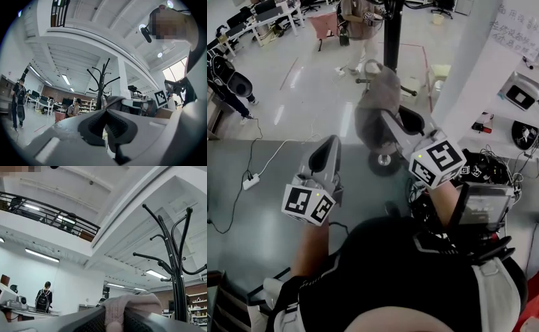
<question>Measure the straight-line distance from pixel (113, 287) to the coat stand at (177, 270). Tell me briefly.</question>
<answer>approx 13.5 feet</answer>
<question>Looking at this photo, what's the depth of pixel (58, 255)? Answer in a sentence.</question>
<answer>It's about 9.4 feet away.</answer>
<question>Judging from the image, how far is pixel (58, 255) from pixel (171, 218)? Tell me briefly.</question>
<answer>Just about 10.8 feet.</answer>
